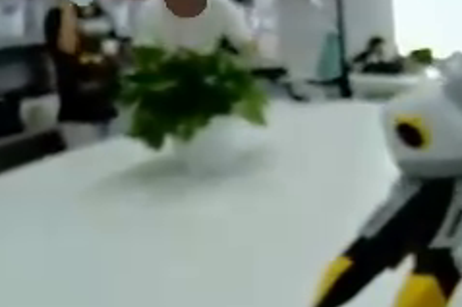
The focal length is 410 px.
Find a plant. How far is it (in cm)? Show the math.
Pixel: (176, 87)
Endpoints: (123, 103), (251, 74)
Size in the image = √((251 − 123)² + (103 − 74)²) = 131 px
Real size ≈ 28.7 cm
Distance = focal length × real size ÷ size in the image = 410 × 28.7 ÷ 131 = 89.8 cm
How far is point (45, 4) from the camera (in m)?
2.106
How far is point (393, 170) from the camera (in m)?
0.837
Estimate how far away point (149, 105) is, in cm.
86.4
